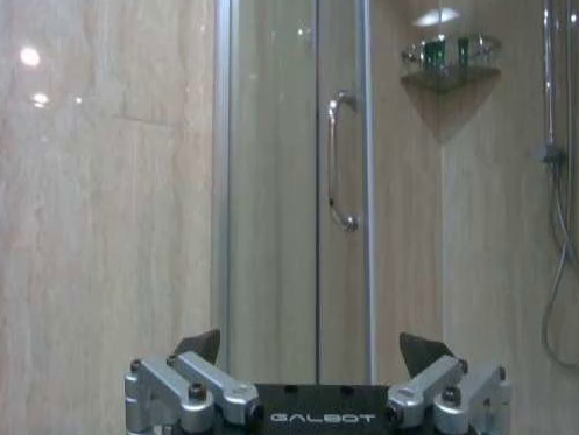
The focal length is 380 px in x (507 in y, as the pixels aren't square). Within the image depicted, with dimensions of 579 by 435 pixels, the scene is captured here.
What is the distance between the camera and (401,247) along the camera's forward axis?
4.111 feet

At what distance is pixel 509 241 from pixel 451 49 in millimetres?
513

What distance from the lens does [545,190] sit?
1084 millimetres

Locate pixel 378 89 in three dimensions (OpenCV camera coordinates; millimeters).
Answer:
(287, -310, 1220)

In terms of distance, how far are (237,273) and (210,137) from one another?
256mm

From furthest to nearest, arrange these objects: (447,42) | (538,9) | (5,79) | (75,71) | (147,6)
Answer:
(447,42) > (538,9) > (147,6) > (75,71) > (5,79)

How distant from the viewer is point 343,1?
608mm

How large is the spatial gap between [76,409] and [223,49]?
26.60 inches

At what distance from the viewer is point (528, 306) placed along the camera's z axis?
1.112m

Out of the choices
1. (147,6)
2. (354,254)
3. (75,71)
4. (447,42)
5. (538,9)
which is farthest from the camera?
(447,42)

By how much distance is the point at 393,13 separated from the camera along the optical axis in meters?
1.286

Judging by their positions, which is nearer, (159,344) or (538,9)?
(159,344)

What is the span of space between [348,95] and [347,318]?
25.9 centimetres

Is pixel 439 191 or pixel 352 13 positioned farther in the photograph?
pixel 439 191

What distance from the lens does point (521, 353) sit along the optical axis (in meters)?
1.119

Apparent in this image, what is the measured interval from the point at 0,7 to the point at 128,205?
0.359m

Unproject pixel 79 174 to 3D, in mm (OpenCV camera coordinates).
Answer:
(-429, -66, 778)

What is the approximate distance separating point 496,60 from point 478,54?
0.059 m

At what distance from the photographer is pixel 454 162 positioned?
133.9 cm

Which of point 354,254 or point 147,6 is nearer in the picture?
point 354,254

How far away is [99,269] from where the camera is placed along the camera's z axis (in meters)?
0.791

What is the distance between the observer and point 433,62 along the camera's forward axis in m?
1.284

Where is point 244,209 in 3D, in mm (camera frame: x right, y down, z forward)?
(-109, -15, 926)
